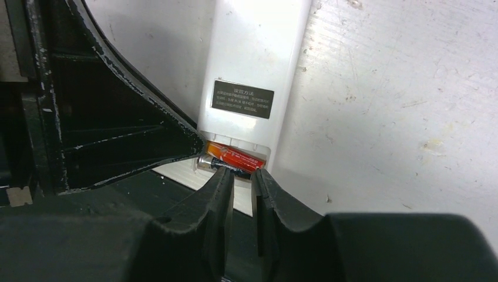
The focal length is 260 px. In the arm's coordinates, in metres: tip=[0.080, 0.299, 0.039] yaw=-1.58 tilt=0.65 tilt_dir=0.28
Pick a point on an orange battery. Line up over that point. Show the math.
Orange battery: pixel (235, 158)
Spot straight below the gripper: (247, 162)
Error right in the image ≈ -0.008 m
Error up in the image ≈ 0.003 m
Image right, in the arm's axes = (cos(yaw), sin(yaw)) = (cos(-1.58), sin(-1.58)) = (-0.009, -1.000)
Image up, in the arm's axes = (-sin(yaw), cos(yaw)) = (1.000, -0.009)
Move = error right × image right + error up × image up = -0.008 × (-0.009, -1.000) + 0.003 × (1.000, -0.009) = (0.003, 0.008) m
New position = tip + move = (0.080, 0.299) + (0.003, 0.008) = (0.083, 0.307) m
Distance to move = √(0.003² + 0.008²) = 0.009 m
Lined up before the move (within 0.02 m)? 0.009 < 0.02, so yes
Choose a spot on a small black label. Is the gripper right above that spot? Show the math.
Small black label: pixel (242, 99)
Spot straight below the gripper: (247, 162)
Error right in the image ≈ -0.003 m
Error up in the image ≈ 0.041 m
Image right, in the arm's axes = (cos(yaw), sin(yaw)) = (cos(-1.58), sin(-1.58)) = (-0.009, -1.000)
Image up, in the arm's axes = (-sin(yaw), cos(yaw)) = (1.000, -0.009)
Move = error right × image right + error up × image up = -0.003 × (-0.009, -1.000) + 0.041 × (1.000, -0.009) = (0.041, 0.003) m
New position = tip + move = (0.080, 0.299) + (0.041, 0.003) = (0.121, 0.302) m
Distance to move = √(0.041² + 0.003²) = 0.041 m
Lined up (within 0.02 m)? 0.041 ≥ 0.02, so no
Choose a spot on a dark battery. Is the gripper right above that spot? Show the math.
Dark battery: pixel (208, 161)
Spot straight below the gripper: (247, 162)
Error right in the image ≈ -0.030 m
Error up in the image ≈ -0.003 m
Image right, in the arm's axes = (cos(yaw), sin(yaw)) = (cos(-1.58), sin(-1.58)) = (-0.009, -1.000)
Image up, in the arm's axes = (-sin(yaw), cos(yaw)) = (1.000, -0.009)
Move = error right × image right + error up × image up = -0.030 × (-0.009, -1.000) + (-0.003) × (1.000, -0.009) = (-0.003, 0.030) m
New position = tip + move = (0.080, 0.299) + (-0.003, 0.030) = (0.077, 0.329) m
Distance to move = √((-0.003)² + 0.030²) = 0.030 m
Lined up (within 0.02 m)? 0.030 ≥ 0.02, so no
